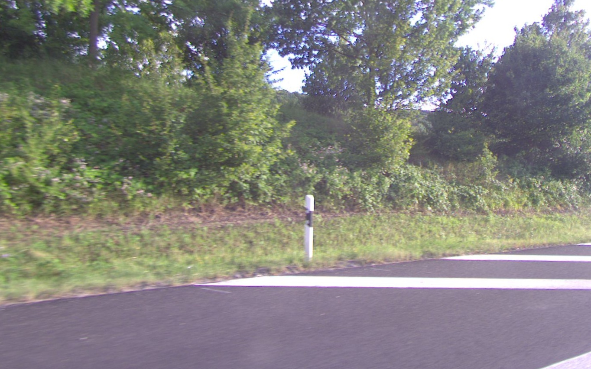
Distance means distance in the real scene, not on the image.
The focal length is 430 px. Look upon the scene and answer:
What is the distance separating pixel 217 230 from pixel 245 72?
3919 millimetres

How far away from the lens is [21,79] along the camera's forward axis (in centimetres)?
1069

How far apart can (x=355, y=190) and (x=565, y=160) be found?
1069 centimetres

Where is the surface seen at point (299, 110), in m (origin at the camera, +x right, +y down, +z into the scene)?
(0.14, -2.42, 14.51)

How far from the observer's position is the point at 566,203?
15.3 meters

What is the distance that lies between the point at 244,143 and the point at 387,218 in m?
4.15

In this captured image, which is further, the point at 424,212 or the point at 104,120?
the point at 424,212

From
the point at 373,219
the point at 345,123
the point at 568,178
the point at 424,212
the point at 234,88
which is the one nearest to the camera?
the point at 234,88

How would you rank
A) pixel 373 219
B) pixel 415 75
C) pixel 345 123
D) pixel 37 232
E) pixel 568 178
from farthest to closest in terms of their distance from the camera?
pixel 568 178 → pixel 345 123 → pixel 415 75 → pixel 373 219 → pixel 37 232

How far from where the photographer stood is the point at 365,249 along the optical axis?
293 inches

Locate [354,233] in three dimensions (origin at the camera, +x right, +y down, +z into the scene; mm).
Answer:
(1353, 1067, 9754)

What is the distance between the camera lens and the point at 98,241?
7.45 meters

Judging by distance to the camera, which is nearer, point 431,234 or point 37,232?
point 37,232

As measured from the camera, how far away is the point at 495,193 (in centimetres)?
1385

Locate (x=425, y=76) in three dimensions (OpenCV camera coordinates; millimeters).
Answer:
(4053, -3226, 13073)

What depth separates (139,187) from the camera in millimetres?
8674

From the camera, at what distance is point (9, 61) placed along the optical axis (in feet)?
38.0

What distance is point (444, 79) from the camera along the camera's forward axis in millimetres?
13526

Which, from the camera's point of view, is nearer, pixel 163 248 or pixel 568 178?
pixel 163 248

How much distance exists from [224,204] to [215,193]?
298 millimetres

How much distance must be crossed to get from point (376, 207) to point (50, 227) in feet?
24.1

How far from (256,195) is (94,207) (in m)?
3.36

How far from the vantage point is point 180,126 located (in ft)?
31.2
